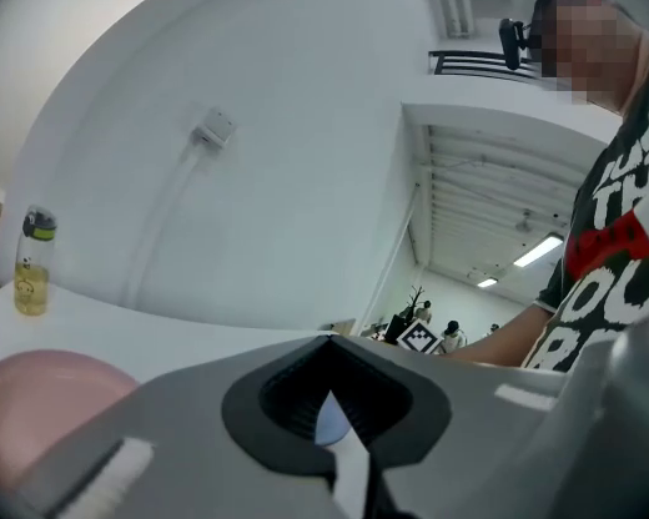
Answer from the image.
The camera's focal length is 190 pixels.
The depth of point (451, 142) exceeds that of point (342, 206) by 0.47 m.
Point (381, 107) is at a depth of 0.91 m.
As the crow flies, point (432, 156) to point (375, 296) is 1.69 m.
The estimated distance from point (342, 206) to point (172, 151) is 0.77 m.
